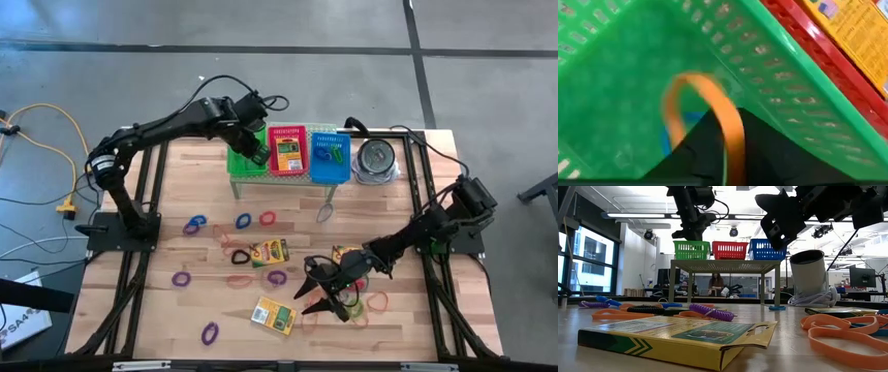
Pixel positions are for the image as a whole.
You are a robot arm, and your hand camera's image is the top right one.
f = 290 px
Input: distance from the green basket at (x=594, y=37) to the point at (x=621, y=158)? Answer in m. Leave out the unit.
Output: 0.063
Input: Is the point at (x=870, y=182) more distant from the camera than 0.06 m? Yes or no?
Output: no
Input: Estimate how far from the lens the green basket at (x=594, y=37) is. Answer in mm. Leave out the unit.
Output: 136
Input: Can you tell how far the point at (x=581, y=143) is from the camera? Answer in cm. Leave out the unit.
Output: 14.1
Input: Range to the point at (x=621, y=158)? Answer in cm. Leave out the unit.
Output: 14.5
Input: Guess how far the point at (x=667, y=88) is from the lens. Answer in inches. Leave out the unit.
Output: 5.8
